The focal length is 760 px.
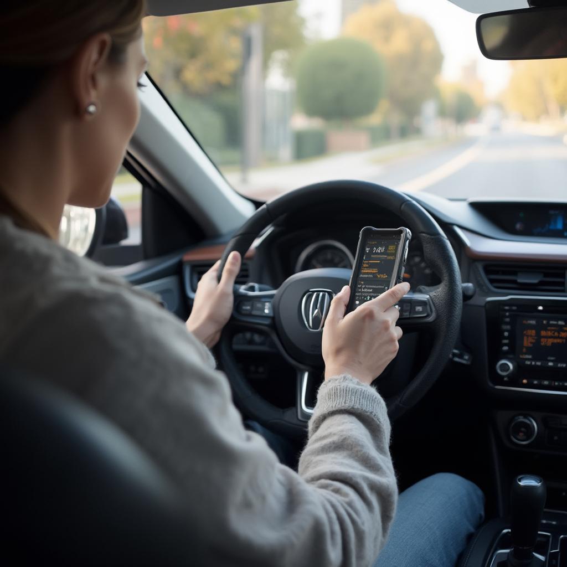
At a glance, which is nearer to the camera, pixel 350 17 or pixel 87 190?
pixel 87 190

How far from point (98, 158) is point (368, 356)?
691 millimetres

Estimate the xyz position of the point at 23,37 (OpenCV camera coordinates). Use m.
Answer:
(-0.32, -0.31, 0.94)

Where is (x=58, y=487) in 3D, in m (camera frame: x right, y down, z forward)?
(-0.18, 0.16, 0.61)

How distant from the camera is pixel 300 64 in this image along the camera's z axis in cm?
2452

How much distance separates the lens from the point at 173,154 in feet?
9.74

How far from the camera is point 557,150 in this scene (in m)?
5.37

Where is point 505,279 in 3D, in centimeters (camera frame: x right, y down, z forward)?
(75, -1, 257)

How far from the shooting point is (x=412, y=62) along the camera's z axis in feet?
78.0

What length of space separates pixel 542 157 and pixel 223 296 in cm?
365

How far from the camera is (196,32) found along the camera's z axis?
53.8 ft

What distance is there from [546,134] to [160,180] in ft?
12.9

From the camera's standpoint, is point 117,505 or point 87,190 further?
point 87,190

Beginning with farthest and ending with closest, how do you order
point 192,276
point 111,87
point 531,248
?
1. point 192,276
2. point 531,248
3. point 111,87

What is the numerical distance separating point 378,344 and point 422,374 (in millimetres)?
523

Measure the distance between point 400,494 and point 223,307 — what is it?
775mm

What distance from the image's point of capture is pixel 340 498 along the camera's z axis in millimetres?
1150

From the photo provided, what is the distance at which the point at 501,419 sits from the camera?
8.76 feet

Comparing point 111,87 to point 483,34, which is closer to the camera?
point 111,87

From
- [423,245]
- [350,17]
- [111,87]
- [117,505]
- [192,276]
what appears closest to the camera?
[117,505]

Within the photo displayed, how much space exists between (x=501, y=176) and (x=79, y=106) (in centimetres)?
355

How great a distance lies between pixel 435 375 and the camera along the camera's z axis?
2021mm

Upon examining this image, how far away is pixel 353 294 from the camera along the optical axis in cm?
189
